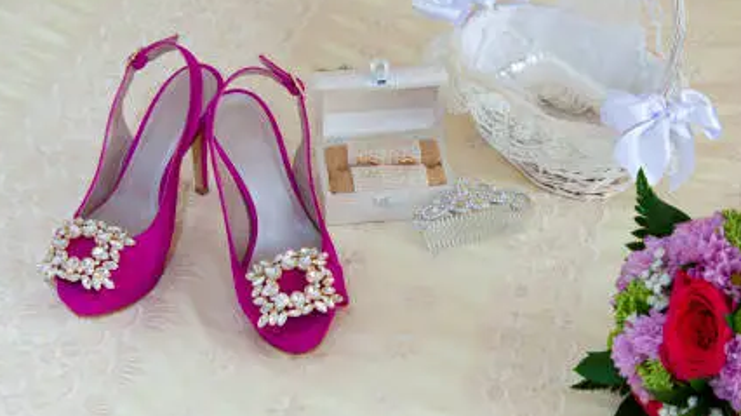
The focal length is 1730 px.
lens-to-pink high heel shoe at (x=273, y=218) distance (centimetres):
138
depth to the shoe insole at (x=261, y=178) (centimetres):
139
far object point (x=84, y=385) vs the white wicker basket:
white wicker basket
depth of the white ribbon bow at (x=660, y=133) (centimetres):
129
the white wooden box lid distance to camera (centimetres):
145
